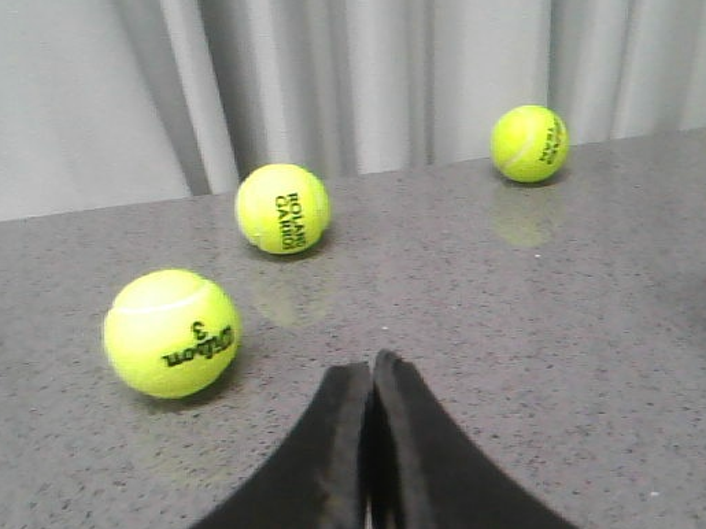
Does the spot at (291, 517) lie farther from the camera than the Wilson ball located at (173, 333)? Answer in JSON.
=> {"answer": false}
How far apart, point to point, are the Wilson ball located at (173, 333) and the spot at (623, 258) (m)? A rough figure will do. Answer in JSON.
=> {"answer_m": 0.31}
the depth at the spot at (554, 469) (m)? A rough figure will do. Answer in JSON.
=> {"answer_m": 0.31}
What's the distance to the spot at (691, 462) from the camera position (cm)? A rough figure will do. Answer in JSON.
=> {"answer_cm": 31}
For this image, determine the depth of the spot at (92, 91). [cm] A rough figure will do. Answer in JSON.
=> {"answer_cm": 57}
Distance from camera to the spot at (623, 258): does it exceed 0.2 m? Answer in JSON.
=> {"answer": true}
